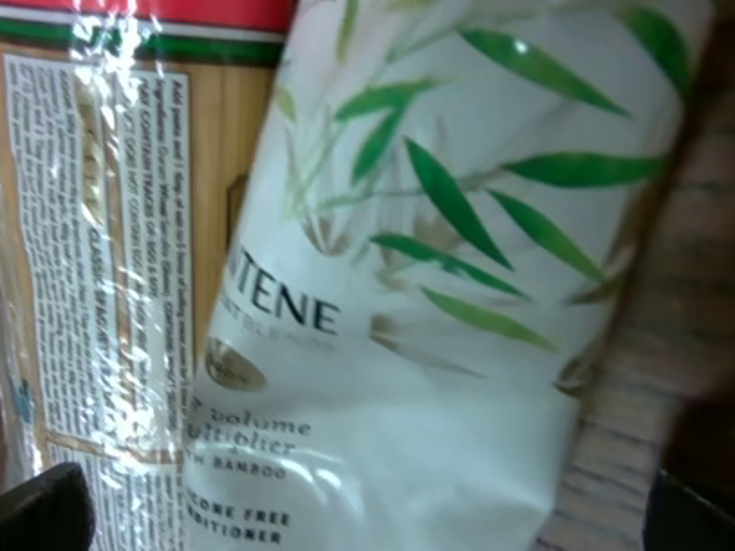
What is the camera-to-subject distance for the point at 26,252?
111mm

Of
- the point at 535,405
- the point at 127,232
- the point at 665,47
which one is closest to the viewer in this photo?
the point at 665,47

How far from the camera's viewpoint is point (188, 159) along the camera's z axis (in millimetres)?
101

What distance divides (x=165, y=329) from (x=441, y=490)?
0.06 metres

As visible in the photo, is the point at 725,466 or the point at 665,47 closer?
the point at 665,47

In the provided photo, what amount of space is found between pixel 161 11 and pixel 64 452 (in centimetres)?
9.2

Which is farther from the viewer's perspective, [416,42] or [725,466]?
[725,466]

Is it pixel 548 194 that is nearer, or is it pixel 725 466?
pixel 548 194

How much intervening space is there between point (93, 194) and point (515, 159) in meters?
0.07

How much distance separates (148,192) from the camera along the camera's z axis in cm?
10.2

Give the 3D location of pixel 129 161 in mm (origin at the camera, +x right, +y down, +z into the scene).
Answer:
(-41, -19, 100)

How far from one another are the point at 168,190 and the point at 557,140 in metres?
0.07

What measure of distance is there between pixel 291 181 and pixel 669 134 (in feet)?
0.15

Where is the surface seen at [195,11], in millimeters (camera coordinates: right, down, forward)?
(-28, -42, 94)

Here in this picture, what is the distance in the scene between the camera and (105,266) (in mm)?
107

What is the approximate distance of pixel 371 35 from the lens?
6.7cm

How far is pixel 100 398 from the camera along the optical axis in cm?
11.7

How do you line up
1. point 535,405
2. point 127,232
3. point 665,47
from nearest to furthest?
point 665,47, point 535,405, point 127,232

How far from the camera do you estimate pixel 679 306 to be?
0.300 feet

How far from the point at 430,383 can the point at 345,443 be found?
0.02m

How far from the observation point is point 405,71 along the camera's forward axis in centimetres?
6.6

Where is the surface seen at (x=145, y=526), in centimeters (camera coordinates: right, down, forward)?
(-4.9, 5.6, 12.9)

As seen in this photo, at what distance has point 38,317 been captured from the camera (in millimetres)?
115
